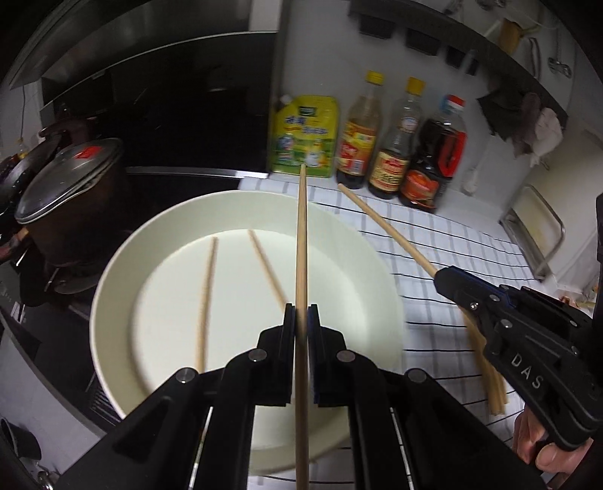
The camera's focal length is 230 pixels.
How far apart, point to point, are the chopstick at (301, 241) and the plate at (112, 301)? Measure in cm. Number only.
Answer:
20.2
am i right that the point at (365, 70) is further from camera than the plate at (112, 301)
Answer:
yes
What's the difference between how far the point at (339, 147) is and how far the chopstick at (301, 241) is from the camera? Measure in cm. Number only.
Answer:
28.9
How far does the point at (365, 70) sit from the point at (196, 331)? Measure in cm. Number only.
Answer:
51.1
What distance is there between the point at (339, 147) and the point at (107, 284)? Measure in cm. Number only.
Answer:
47.1
The point at (107, 284) vs the point at (494, 261): is the first one nearer the camera?
Answer:
yes
Check the photo: how much farther is the point at (248, 195) than the point at (196, 331)? Measure in cm. Number only.
Answer:
7.3
